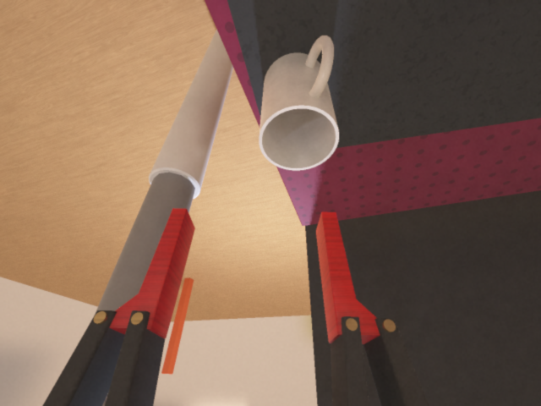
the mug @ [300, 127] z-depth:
1.0 feet
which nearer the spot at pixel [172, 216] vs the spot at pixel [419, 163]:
The spot at pixel [172, 216]
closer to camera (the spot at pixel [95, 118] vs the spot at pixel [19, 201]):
The spot at pixel [95, 118]
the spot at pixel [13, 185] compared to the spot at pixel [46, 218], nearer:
The spot at pixel [13, 185]
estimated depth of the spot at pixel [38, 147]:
4.5 feet
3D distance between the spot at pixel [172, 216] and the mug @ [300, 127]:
0.7 feet
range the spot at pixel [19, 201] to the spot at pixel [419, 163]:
8.2 feet
